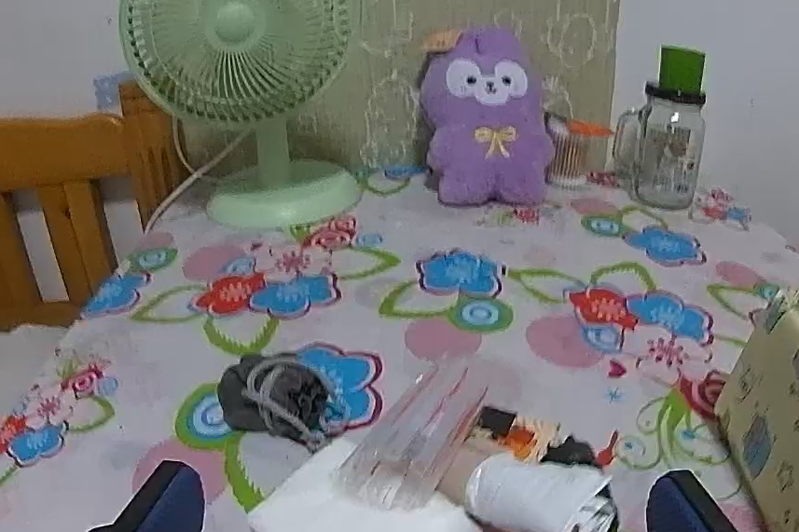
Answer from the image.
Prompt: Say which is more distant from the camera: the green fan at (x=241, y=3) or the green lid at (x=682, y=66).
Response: The green lid

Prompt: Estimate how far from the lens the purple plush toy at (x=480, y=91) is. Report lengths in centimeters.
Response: Approximately 59 cm

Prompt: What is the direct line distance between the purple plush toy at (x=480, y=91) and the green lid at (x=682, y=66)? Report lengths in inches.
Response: Approximately 9 in

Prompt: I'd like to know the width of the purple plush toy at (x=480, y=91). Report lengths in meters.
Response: Approximately 0.12 m

